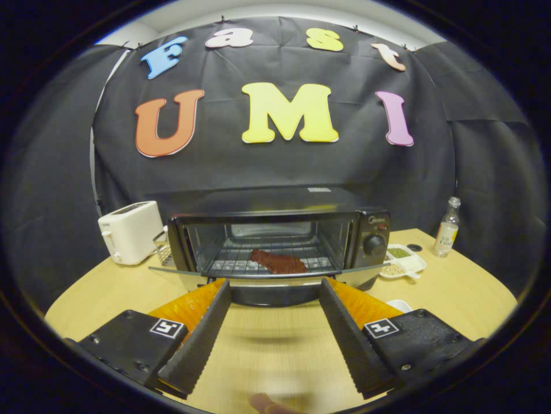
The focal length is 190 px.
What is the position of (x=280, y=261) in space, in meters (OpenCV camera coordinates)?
(0.011, 0.122, 0.350)

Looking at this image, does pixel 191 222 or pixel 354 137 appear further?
pixel 354 137

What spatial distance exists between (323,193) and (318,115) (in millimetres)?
432

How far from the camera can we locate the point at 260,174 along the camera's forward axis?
0.635 meters

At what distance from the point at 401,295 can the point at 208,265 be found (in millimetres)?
405

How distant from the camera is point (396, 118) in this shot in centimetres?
58.8

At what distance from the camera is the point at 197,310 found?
0.299ft

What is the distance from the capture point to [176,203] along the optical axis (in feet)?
2.078

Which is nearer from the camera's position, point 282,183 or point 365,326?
point 365,326

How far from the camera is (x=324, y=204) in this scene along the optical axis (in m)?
0.285

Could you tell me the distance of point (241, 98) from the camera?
0.575 metres

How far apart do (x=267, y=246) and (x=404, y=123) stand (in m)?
0.823

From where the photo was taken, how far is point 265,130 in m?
0.607

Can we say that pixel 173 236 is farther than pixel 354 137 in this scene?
No

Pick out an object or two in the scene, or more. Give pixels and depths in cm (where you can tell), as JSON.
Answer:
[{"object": "white divided dish", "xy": [404, 261], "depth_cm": 35.8}, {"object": "white toaster", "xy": [130, 231], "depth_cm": 39.3}, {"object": "small glass bottle", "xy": [446, 229]}, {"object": "black toaster oven", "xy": [278, 236], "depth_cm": 48.4}, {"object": "wire rack", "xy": [243, 261]}, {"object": "wooden table", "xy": [456, 287]}]

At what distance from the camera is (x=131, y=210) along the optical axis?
16.13 inches

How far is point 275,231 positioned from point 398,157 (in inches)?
24.69

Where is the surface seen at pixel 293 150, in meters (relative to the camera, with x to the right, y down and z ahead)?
(0.064, -0.228, 0.626)
